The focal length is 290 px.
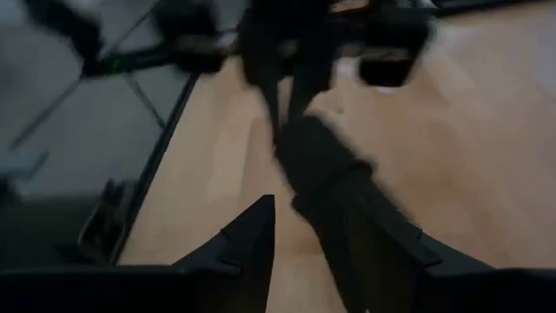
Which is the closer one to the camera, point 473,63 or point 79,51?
point 473,63

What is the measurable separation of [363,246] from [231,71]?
19.68 inches

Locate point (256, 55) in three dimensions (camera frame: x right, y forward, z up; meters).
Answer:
(-0.014, 0.187, 0.065)

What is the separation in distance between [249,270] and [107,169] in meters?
1.869

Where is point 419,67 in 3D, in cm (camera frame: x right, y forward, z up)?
(21.0, 42.7, 13.1)

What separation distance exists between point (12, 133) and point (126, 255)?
2612mm

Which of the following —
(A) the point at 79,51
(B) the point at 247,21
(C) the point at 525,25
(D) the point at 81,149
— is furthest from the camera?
(D) the point at 81,149

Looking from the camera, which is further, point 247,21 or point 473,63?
point 473,63

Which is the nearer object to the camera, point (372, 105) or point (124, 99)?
point (372, 105)

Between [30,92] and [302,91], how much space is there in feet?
11.051

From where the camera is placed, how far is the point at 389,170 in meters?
0.302

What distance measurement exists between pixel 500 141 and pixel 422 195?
0.115 meters

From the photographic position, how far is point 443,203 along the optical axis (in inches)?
10.36

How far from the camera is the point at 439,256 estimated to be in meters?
0.061

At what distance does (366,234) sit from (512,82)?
40.7cm

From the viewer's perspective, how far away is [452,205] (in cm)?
25.9

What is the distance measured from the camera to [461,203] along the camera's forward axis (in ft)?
0.852

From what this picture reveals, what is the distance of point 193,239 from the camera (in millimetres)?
288

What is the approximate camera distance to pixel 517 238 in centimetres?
22.8

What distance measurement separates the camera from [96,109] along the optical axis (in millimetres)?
2201

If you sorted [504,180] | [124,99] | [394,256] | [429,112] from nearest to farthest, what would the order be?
[394,256] → [504,180] → [429,112] → [124,99]

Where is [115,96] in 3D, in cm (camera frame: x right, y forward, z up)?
(-128.2, 229.9, 47.5)

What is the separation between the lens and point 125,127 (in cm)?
194.6
